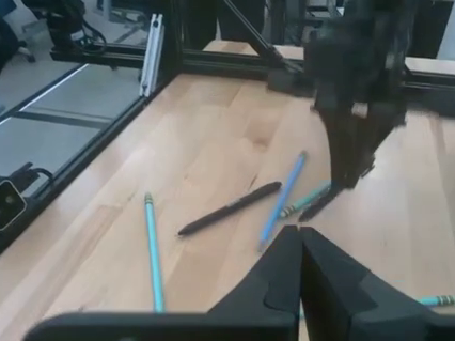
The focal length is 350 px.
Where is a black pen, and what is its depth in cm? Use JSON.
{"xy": [271, 187], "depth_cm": 43.3}
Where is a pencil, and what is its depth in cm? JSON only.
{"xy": [302, 203], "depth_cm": 41.6}
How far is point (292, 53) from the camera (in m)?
0.735
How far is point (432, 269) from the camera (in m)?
0.346
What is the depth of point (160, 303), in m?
0.314
